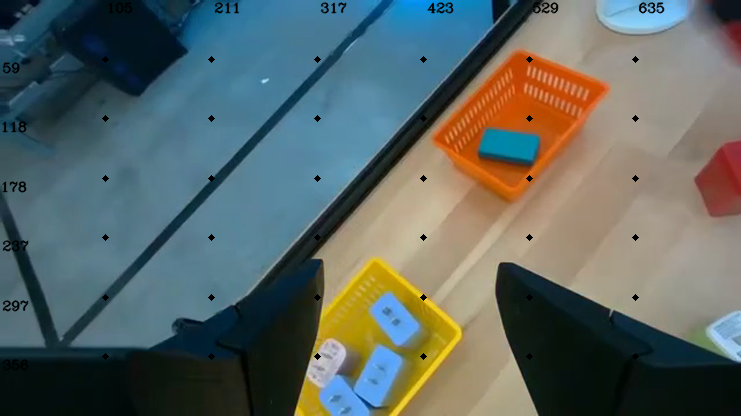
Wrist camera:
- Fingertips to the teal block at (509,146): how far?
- The fingertips are 35.1cm from the teal block at (509,146).
